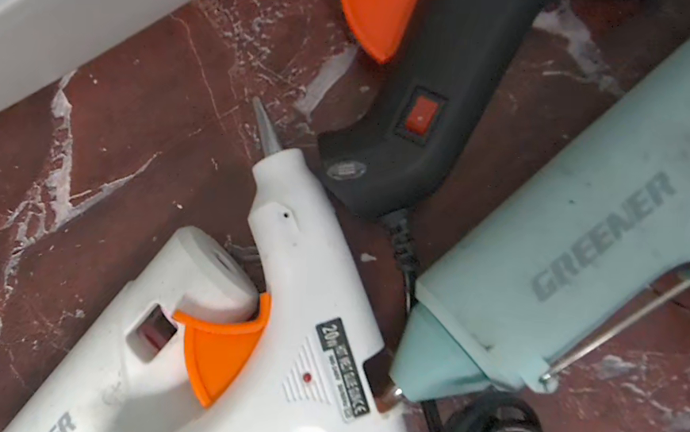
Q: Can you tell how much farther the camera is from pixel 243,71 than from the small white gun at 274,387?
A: 51 mm.
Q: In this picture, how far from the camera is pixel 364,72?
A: 216 mm.
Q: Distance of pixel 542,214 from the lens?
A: 173 mm.
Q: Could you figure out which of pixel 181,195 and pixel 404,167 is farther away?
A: Pixel 181,195.
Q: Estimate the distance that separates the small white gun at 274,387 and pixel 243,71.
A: 119 mm.
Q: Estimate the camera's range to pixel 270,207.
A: 180 mm.
